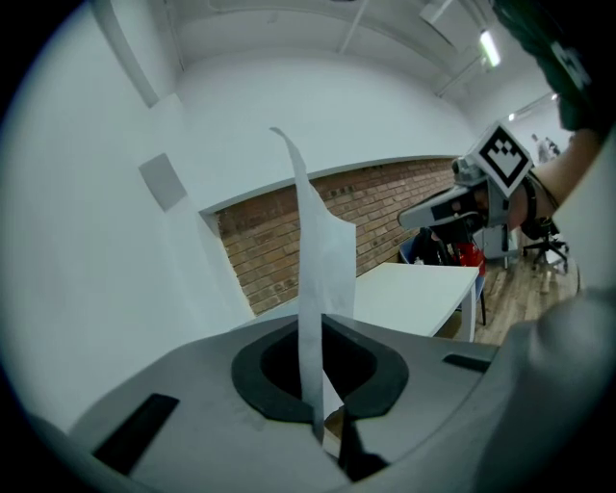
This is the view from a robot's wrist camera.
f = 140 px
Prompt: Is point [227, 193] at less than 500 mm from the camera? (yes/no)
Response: no

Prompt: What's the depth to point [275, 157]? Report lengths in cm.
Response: 68.1 cm or so.

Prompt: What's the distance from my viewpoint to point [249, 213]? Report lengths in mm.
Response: It's 784 mm away.

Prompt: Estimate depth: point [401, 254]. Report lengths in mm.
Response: Maybe 913 mm.

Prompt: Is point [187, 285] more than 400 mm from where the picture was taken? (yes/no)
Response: yes

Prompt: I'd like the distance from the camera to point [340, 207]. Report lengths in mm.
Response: It's 906 mm away.

